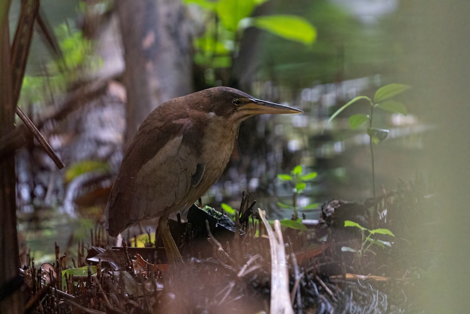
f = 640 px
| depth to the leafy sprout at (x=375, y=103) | 0.620 m |
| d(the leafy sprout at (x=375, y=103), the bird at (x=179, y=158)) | 0.200 m |
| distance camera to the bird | 0.559 m |
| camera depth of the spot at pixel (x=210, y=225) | 0.583 m |
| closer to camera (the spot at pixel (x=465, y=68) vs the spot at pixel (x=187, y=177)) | The spot at pixel (x=465, y=68) |
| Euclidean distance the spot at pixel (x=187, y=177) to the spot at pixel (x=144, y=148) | 0.045 m |
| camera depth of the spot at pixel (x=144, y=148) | 0.560 m |
